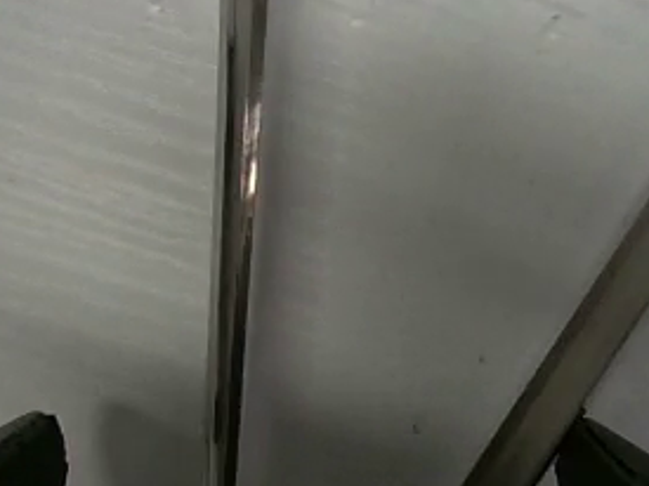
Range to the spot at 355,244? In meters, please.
Approx. 0.154m.
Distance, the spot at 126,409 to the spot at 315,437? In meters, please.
Approx. 0.034m.
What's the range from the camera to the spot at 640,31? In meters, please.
Approx. 0.143m.
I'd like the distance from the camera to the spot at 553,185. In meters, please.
Approx. 0.150m.
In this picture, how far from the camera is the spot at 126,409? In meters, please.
Approx. 0.163m.
